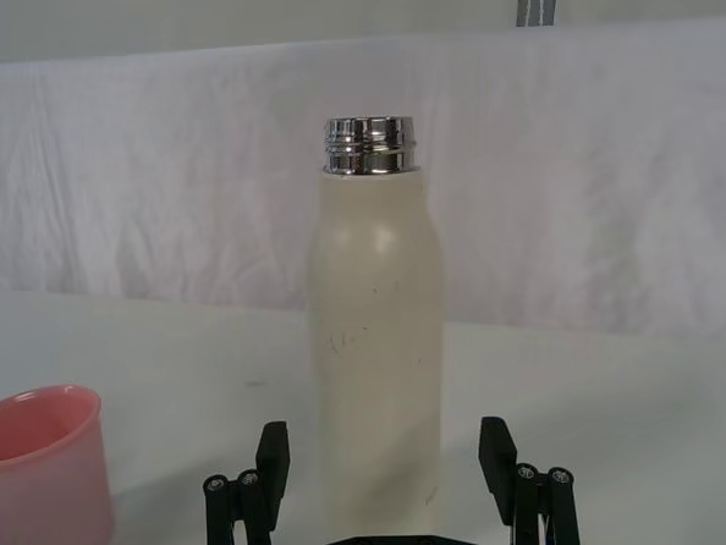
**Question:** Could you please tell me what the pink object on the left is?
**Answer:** A pink cup

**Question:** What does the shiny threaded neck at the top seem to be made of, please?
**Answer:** Shiny metal

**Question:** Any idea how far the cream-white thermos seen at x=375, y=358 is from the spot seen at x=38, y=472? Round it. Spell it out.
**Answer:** Seventeen centimetres

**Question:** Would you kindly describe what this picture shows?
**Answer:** A cream-coloured bottle without its cap stands on a white surface between two black gripper fingers, with a pink cup to the left and a pale cloth behind.

